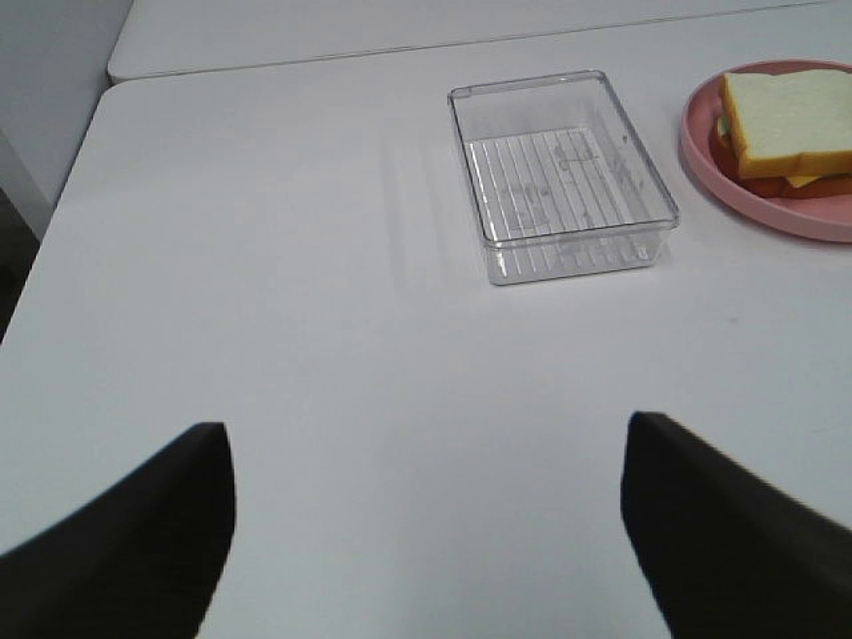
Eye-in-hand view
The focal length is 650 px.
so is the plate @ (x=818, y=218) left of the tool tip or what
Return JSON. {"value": false}
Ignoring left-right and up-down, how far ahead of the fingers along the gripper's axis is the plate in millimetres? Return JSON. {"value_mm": 345}
